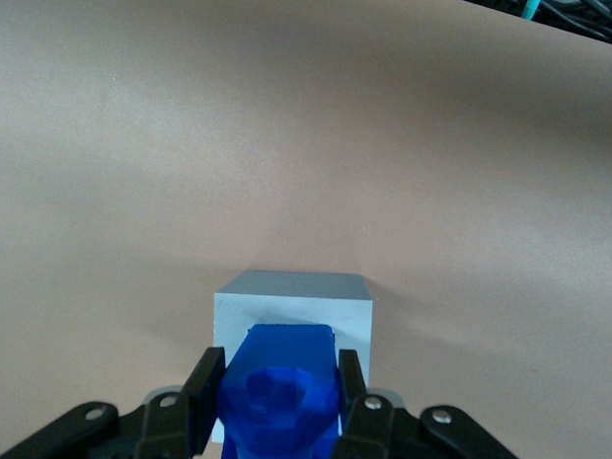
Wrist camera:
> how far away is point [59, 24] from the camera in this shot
29.0 cm
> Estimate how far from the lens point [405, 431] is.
9.9 cm
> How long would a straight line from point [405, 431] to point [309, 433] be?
3.6 cm
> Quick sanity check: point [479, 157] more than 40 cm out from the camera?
No
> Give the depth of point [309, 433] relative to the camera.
12.1 cm
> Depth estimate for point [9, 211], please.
30.1 cm
